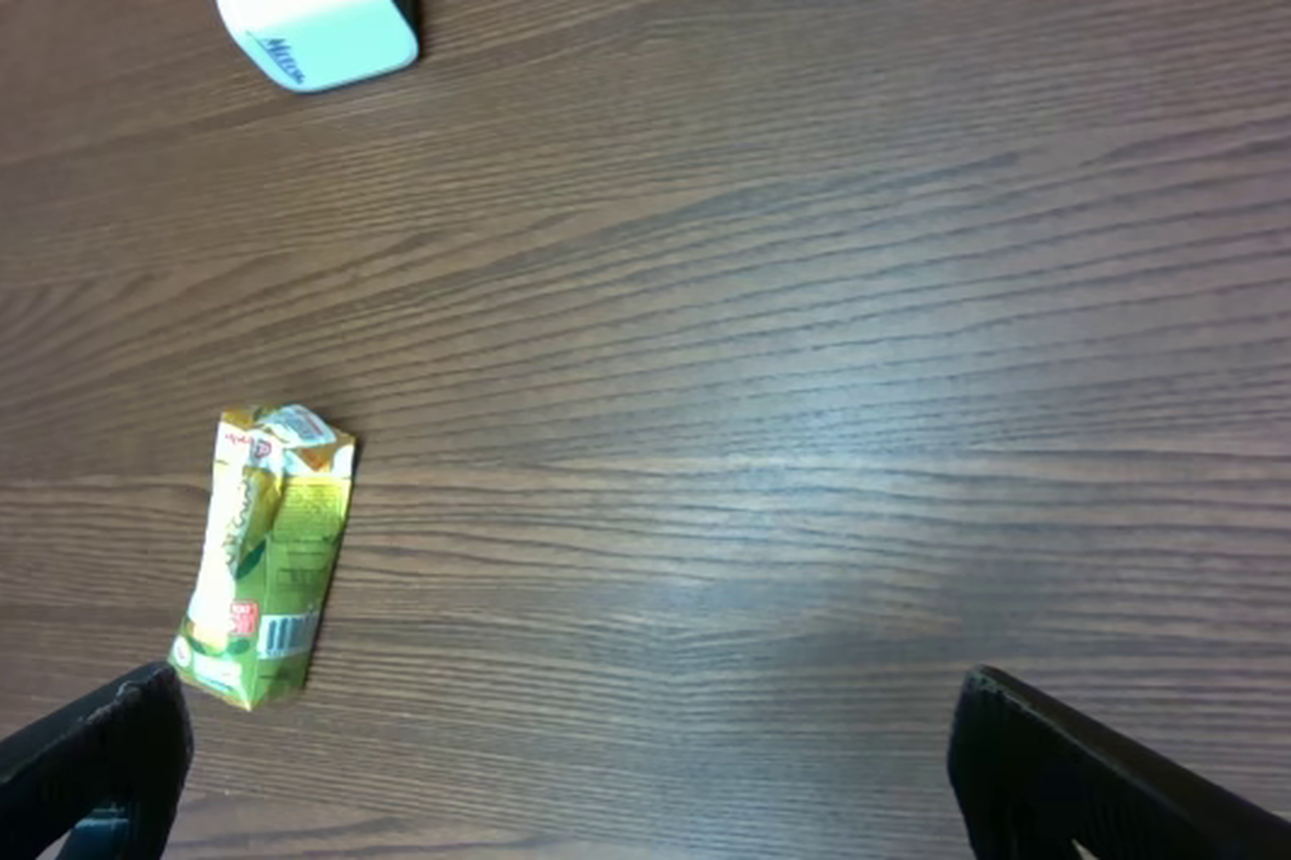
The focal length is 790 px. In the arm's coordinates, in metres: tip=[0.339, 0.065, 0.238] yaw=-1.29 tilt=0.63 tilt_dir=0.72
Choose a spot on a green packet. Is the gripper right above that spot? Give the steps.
Green packet: at (279, 456)
Going straight down, the gripper lands at: (745, 579)
Gap right in the picture ≈ -0.208 m
Gap up in the picture ≈ 0.053 m
Picture right, in the arm's axes = (cos(yaw), sin(yaw)) = (cos(-1.29), sin(-1.29)) = (0.277, -0.961)
Picture up, in the arm's axes = (-sin(yaw), cos(yaw)) = (0.961, 0.277)
Move = gap right · picture right + gap up · picture up = -0.208 · (0.277, -0.961) + 0.053 · (0.961, 0.277) = (-0.007, 0.215) m
Target = tip + move = (0.339, 0.065) + (-0.007, 0.215) = (0.332, 0.280) m
Length of the move = √((-0.007)² + 0.215²) = 0.215 m
Lined up (within 0.02 m)? 0.215 ≥ 0.02, so no
